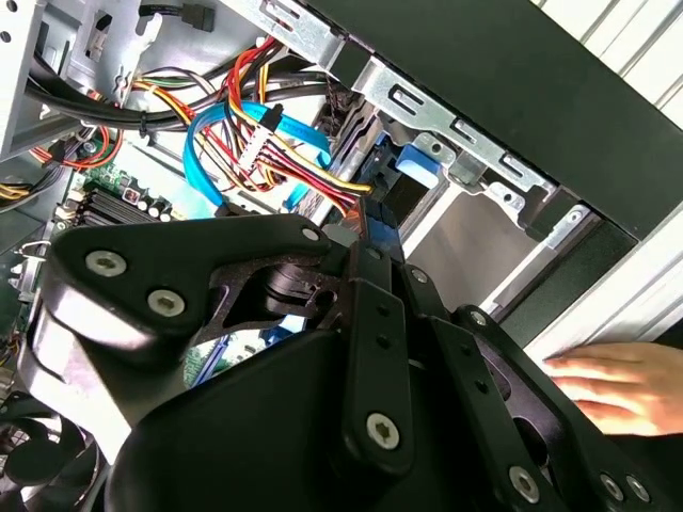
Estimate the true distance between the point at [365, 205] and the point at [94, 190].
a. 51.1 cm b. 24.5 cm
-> b
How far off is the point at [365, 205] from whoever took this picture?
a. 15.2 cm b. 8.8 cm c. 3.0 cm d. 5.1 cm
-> a
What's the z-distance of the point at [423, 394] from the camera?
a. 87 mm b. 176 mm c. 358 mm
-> a
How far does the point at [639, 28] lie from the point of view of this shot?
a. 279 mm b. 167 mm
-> a
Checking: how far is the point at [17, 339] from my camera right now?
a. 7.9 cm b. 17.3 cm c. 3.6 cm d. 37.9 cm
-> d
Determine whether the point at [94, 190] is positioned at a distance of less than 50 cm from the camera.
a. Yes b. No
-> a
